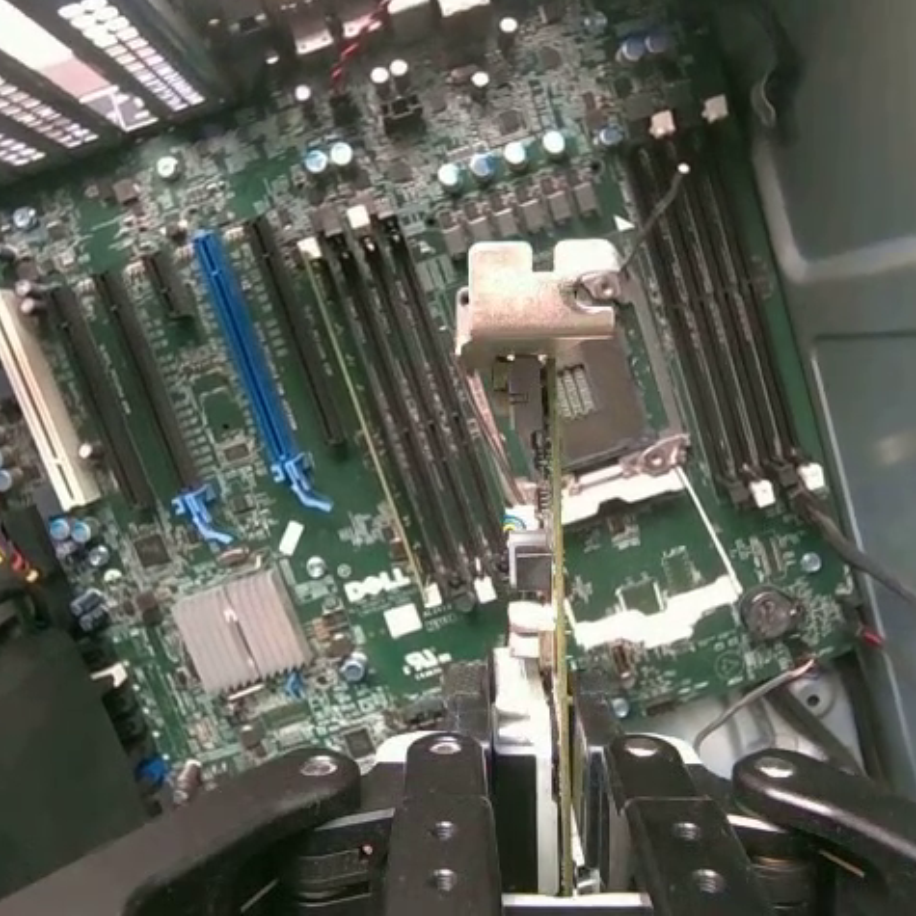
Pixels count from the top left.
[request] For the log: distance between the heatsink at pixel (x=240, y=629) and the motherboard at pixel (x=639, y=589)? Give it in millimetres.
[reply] 163
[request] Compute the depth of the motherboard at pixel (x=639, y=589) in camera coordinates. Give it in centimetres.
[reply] 32
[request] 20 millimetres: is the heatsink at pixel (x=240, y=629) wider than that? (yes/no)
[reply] yes
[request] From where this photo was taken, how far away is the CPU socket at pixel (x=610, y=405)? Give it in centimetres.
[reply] 30
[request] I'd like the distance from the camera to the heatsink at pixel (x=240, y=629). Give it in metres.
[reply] 0.30
